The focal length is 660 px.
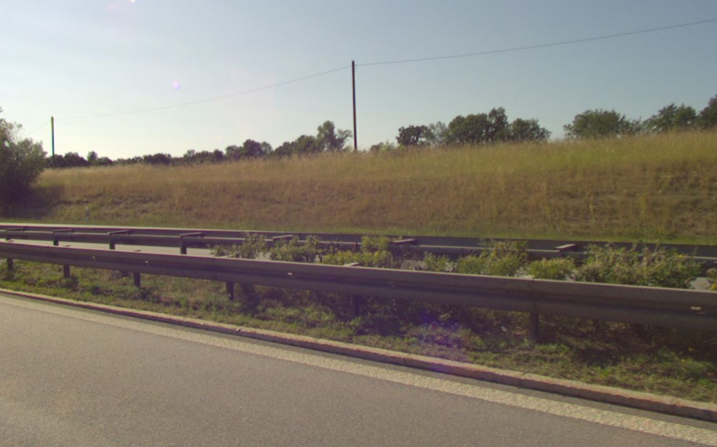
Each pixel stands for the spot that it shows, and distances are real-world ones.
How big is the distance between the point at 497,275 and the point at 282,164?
36888mm

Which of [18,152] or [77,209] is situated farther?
[18,152]

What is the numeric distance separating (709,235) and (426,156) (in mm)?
15020

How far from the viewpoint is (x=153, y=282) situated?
1013cm

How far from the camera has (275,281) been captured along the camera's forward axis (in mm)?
7520

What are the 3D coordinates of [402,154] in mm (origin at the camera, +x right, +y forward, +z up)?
(2422, 38005, 3814)

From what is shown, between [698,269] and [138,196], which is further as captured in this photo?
[138,196]

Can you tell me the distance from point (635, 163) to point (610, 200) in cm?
260

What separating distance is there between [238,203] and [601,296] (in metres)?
31.0

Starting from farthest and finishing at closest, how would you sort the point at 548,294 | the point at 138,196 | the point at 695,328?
1. the point at 138,196
2. the point at 548,294
3. the point at 695,328

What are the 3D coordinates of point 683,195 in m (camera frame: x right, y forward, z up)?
(10.76, 23.93, 0.96)

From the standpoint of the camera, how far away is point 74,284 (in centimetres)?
1037

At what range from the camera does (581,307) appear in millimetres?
5772

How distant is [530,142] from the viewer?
34947 millimetres

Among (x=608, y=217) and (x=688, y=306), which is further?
(x=608, y=217)

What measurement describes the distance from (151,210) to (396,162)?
49.7ft

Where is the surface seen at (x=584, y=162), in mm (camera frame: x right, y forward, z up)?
(8856, 27663, 2404)

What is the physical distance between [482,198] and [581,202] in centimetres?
393

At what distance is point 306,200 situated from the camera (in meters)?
33.2

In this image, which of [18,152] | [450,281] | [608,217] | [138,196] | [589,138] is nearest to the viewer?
[450,281]

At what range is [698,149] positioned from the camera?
2749 cm

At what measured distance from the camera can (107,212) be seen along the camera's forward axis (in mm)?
41147

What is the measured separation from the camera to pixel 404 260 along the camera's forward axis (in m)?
7.70
